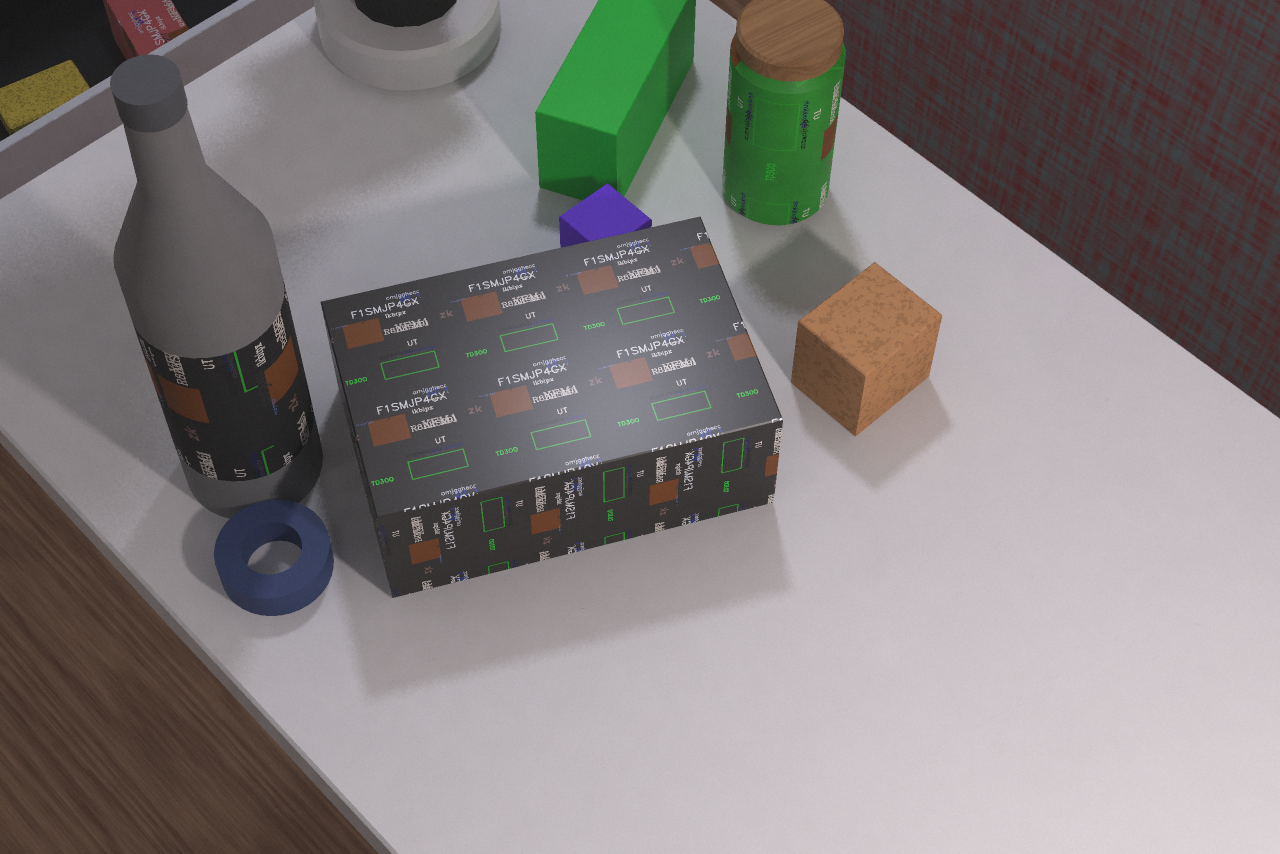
the box at (552,404) camera range: 1023 millimetres
the block at (613,94) range from camera: 1165 millimetres
measured depth of the jar at (782,109): 1107 millimetres
